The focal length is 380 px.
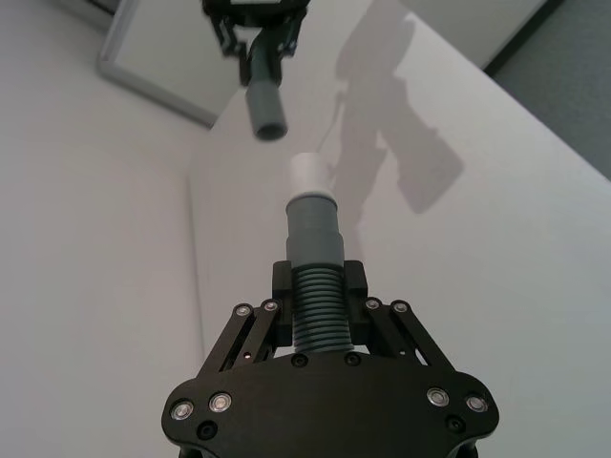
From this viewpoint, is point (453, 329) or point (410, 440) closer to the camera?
point (410, 440)

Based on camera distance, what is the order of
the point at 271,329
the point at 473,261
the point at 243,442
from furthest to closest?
the point at 473,261 > the point at 271,329 > the point at 243,442

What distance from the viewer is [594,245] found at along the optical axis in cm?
23.8

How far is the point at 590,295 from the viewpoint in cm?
22.9

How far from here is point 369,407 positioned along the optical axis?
9.5 centimetres

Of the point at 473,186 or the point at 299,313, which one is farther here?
the point at 473,186

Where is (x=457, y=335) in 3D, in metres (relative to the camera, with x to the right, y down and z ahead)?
(0.111, 0.076, 0.270)

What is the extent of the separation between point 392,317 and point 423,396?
0.04 metres

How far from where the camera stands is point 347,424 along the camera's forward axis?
0.09 meters

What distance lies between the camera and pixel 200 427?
0.09 m

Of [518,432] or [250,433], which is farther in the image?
[518,432]

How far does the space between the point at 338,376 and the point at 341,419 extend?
12mm

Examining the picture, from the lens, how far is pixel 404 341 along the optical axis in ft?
0.42

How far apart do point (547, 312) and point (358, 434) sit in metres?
0.21

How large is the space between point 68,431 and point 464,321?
0.44 m

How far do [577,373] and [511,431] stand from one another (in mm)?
51

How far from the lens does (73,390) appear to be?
45.0 centimetres

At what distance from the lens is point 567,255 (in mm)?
246

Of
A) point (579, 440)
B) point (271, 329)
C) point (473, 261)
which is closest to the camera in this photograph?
point (271, 329)

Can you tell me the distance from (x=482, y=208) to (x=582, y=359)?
127mm

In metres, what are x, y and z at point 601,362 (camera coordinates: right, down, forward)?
(0.169, 0.075, 0.212)

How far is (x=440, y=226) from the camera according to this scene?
32.3 cm

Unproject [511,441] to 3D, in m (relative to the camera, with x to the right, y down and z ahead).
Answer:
(0.121, 0.123, 0.218)
